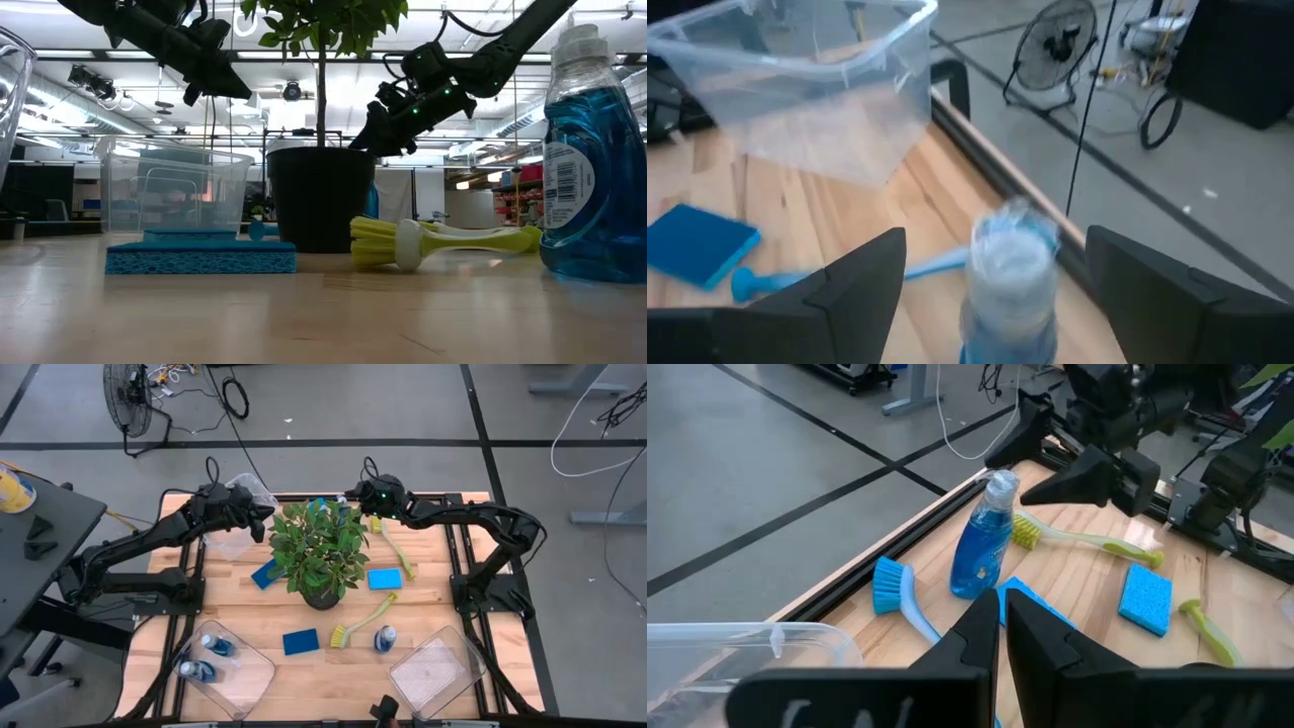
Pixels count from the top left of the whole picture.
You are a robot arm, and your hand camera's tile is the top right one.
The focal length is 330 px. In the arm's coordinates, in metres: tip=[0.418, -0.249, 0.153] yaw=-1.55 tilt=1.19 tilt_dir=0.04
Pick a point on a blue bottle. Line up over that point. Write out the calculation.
Blue bottle: pixel (1011, 279)
Going straight down, the gripper lands at: (999, 239)
Error right in the image ≈ 0.003 m
Error up in the image ≈ -0.015 m
Image right, in the arm's axes = (cos(yaw), sin(yaw)) = (cos(-1.55), sin(-1.55)) = (0.021, -1.000)
Image up, in the arm's axes = (-sin(yaw), cos(yaw)) = (1.000, 0.021)
Move = error right × image right + error up × image up = 0.003 × (0.021, -1.000) + (-0.015) × (1.000, 0.021) = (-0.015, -0.003) m
Target = tip + move = (0.418, -0.249) + (-0.015, -0.003) = (0.403, -0.252) m
Distance to move = √((-0.015)² + (-0.003)²) = 0.015 m
Lined up before the move (within 0.02 m)? 0.015 < 0.02, so yes
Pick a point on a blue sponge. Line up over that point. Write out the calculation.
Blue sponge: pixel (698, 243)
Going straight down, the gripper lands at: (999, 239)
Error right in the image ≈ -0.267 m
Error up in the image ≈ 0.116 m
Image right, in the arm's axes = (cos(yaw), sin(yaw)) = (cos(-1.55), sin(-1.55)) = (0.021, -1.000)
Image up, in the arm's axes = (-sin(yaw), cos(yaw)) = (1.000, 0.021)
Move = error right × image right + error up × image up = -0.267 × (0.021, -1.000) + 0.116 × (1.000, 0.021) = (0.110, 0.269) m
Target = tip + move = (0.418, -0.249) + (0.110, 0.269) = (0.528, 0.020) m
Distance to move = √(0.110² + 0.269²) = 0.291 m
Lined up before the move (within 0.02 m)? 0.291 ≥ 0.02, so no
